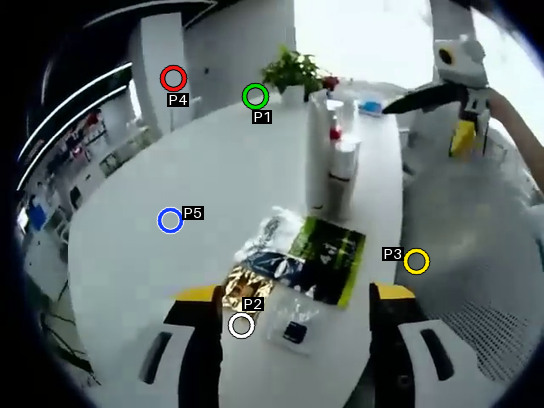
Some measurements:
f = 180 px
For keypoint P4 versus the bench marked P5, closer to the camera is the bench marked P5.
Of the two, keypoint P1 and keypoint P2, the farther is keypoint P1.
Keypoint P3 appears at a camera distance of 21.2 cm.
